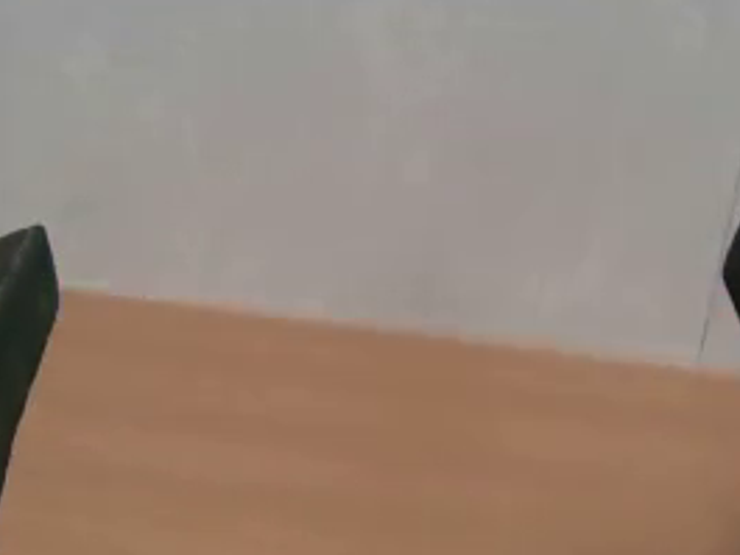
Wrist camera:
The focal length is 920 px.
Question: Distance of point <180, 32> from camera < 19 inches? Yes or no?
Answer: no

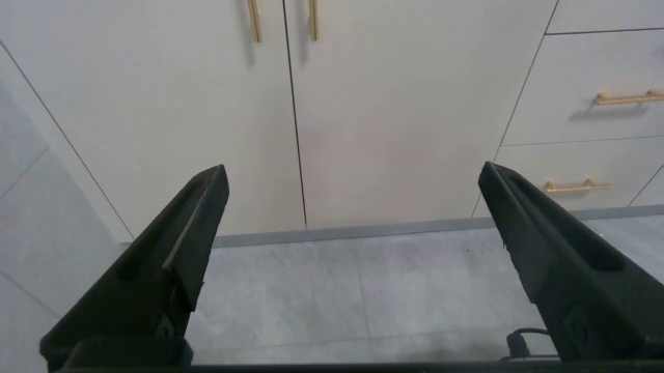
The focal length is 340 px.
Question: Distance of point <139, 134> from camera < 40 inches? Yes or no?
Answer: yes

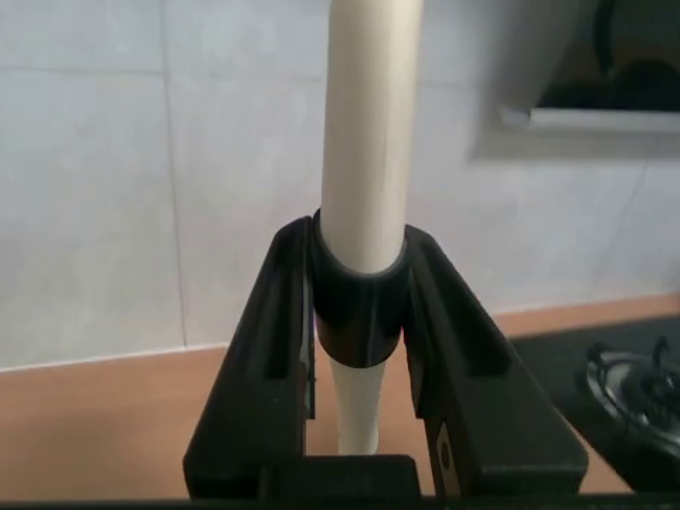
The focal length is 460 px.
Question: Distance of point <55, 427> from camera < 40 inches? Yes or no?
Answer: yes

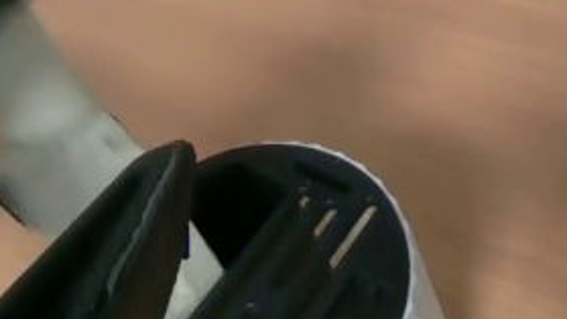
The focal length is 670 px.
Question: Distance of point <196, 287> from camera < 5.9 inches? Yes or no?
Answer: no

